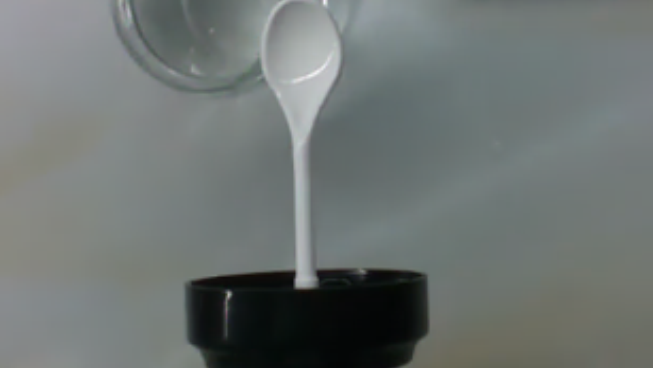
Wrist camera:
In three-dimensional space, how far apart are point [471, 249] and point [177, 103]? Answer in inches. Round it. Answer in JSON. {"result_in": 5}
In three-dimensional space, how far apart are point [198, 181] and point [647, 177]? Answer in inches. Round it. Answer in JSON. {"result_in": 7}
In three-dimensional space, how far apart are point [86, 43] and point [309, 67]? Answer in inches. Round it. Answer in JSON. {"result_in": 9}
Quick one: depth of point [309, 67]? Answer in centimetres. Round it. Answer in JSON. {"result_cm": 22}
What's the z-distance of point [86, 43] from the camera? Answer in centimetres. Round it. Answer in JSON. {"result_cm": 41}
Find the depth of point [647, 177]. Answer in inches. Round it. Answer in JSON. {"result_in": 15}
